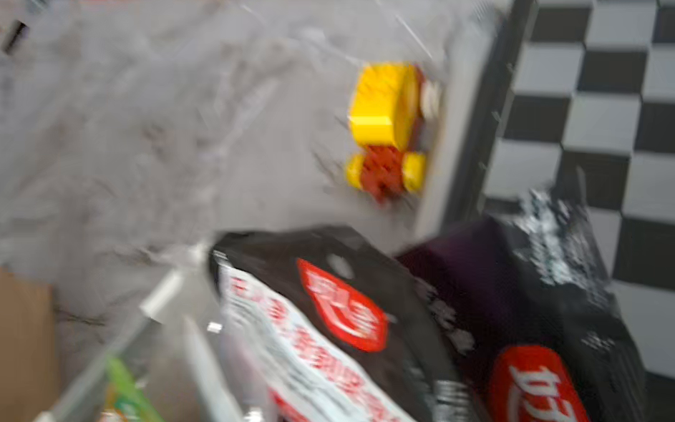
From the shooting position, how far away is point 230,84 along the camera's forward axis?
521 millimetres

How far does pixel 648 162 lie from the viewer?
27.2 centimetres

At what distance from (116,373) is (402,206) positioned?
218mm

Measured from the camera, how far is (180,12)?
2.047 feet

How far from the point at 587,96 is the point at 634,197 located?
76 millimetres

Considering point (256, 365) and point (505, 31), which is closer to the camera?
point (256, 365)

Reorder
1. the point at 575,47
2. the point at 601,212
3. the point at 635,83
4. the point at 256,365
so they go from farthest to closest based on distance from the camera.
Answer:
the point at 575,47 → the point at 635,83 → the point at 601,212 → the point at 256,365

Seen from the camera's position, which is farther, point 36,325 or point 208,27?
point 208,27

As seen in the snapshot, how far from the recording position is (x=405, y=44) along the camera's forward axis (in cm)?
45.4

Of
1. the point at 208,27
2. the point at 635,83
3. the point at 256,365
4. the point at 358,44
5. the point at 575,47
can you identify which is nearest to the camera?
the point at 256,365

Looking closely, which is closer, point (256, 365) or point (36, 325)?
point (256, 365)

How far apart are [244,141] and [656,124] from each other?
33.7 centimetres

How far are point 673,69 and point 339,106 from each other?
25.7cm

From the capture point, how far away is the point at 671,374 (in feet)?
0.709

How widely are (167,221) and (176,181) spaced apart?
42mm

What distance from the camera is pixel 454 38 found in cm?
37.8

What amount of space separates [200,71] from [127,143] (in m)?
0.106

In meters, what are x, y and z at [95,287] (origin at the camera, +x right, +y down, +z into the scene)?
(-0.219, 0.068, 0.453)

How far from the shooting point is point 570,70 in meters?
0.322

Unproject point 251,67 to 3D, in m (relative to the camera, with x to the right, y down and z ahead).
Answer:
(-0.086, -0.135, 0.520)

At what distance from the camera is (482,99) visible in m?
0.338

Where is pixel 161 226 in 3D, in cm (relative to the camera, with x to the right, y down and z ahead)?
(-16.1, 1.6, 45.8)

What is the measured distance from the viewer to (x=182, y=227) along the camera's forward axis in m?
0.448
